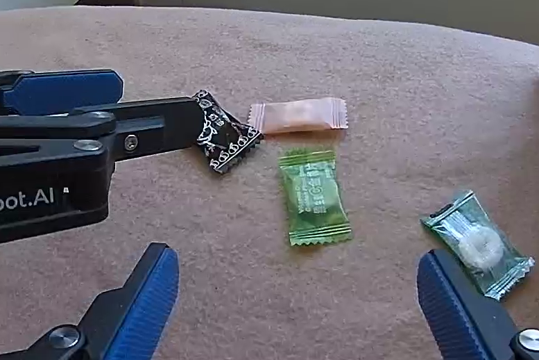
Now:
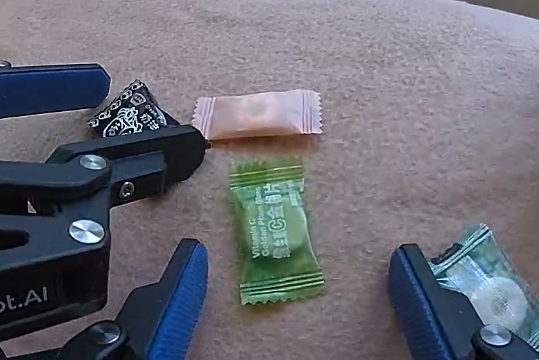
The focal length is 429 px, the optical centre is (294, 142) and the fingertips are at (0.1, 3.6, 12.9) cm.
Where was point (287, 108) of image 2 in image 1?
[321, 111]
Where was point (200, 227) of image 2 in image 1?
[255, 195]
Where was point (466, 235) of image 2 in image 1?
[456, 198]
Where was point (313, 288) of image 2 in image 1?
[343, 234]
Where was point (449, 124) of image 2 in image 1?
[443, 121]
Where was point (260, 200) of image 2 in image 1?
[302, 174]
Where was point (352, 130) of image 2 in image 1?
[369, 127]
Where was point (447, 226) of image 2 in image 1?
[441, 193]
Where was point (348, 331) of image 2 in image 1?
[369, 264]
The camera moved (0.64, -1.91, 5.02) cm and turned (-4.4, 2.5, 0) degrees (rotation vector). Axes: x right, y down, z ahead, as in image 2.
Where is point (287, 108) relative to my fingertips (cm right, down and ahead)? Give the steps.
Match in image 1: (321, 111)
Lens distortion: small
Corrected for the turn = (321, 111) rotated by (4.4, -2.5, 0) degrees = (302, 78)
Parallax in y = 78 - 108 = -30 px
Pixels from centre = 78 - 142 = -64 px
Depth = (focal length * move down - pixels from centre * move ahead) / parallax = (429 * (-1.91) - (-64) * 5.02) / (-30) = (-819.39 - (-321.28)) / (-30) = -498.11 / (-30) = 16.6 cm
Right of the camera = (x - centre x) * depth / focal length = (287 - 294) * 16.6 / 429 = -0.3 cm
Down from the camera = (y - centre y) * depth / focal length = (108 - 142) * 16.6 / 429 = -1.3 cm
From the fingertips = (right, down, depth) - fingertips = (-0.3, -1.3, 16.6) - (0.1, 3.6, 12.9) = (-0.4, -4.9, 3.7) cm
Would the fingertips close on that exact spot? no
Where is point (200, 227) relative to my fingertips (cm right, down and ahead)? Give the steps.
Match in image 1: (255, 195)
Lens distortion: small
Corrected for the turn = (255, 195) rotated by (4.4, -2.5, 0) degrees = (236, 162)
Parallax in y = 162 - 227 = -65 px
Pixels from centre = 162 - 142 = 20 px
Depth = (focal length * move down - pixels from centre * move ahead) / parallax = (429 * (-1.91) - 20 * 5.02) / (-65) = (-819.39 - 100.4) / (-65) = -919.79 / (-65) = 14.2 cm
Right of the camera: about -3.2 cm
Down from the camera: about 2.9 cm
From the fingertips = (right, down, depth) - fingertips = (-3.2, 2.9, 14.2) - (0.1, 3.6, 12.9) = (-3.3, -0.7, 1.3) cm
Would the fingertips close on that exact spot? maybe
